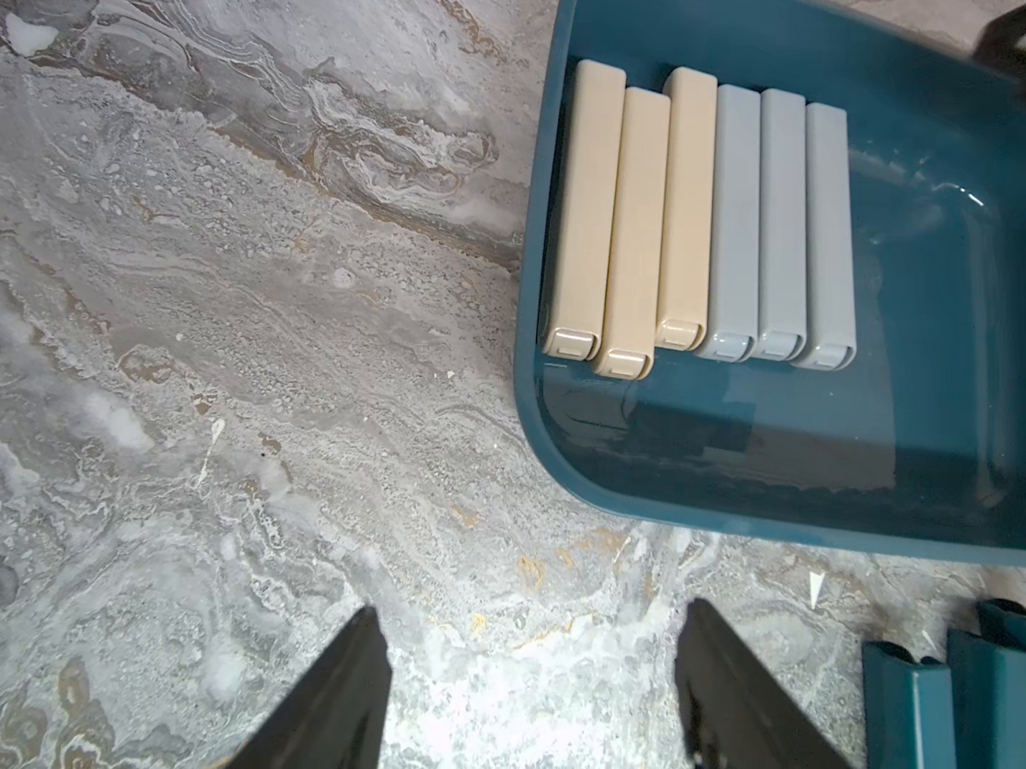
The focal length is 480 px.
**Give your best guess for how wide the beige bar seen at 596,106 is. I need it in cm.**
approx. 2.6 cm

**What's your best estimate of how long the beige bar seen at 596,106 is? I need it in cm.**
approx. 14.2 cm

